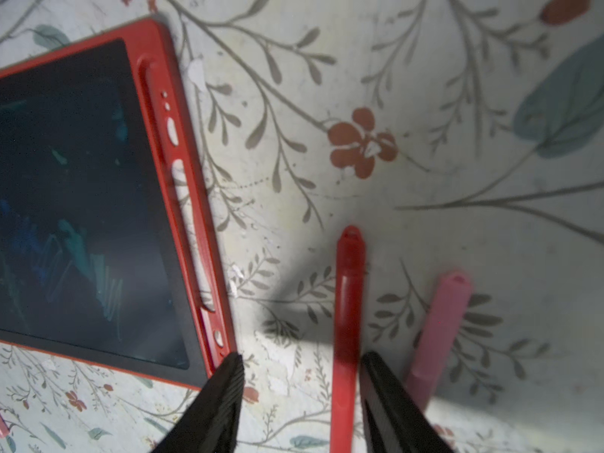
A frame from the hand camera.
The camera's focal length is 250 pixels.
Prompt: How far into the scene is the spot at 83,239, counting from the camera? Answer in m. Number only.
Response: 0.121

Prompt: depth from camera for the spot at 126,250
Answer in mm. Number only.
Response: 115

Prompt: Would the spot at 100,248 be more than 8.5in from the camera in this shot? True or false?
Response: False.

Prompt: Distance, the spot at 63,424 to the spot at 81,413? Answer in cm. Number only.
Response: 3.6

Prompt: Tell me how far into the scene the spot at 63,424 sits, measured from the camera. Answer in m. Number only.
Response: 0.200

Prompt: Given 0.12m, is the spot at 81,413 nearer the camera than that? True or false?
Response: False.

